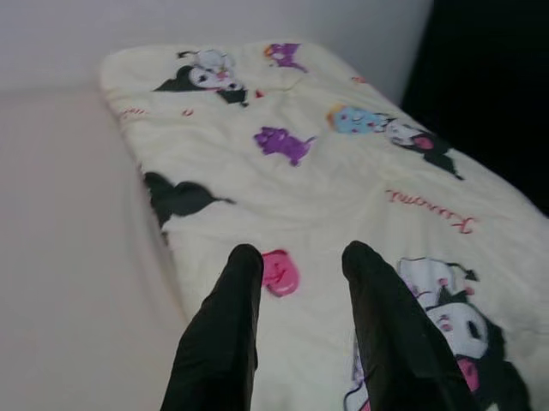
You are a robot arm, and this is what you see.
Query: Tell me the distance from the viewpoint to the spot at [477, 217]. I need it in centimeters.
Result: 55.9
Query: how much farther is the spot at [210, 53] compared to the spot at [358, 136]
I need it in centimeters.
Result: 17.9
Query: Report the point-to-point distance between the spot at [358, 136] and the spot at [320, 133]. I need it in centimeters.
Result: 7.9
Query: How far back from the lens is the spot at [377, 166]? I need it in centimeters.
Result: 63.9
Query: The spot at [320, 133] further away than the spot at [485, 227]? Write 1 for yes and 0 for no.
Result: 1
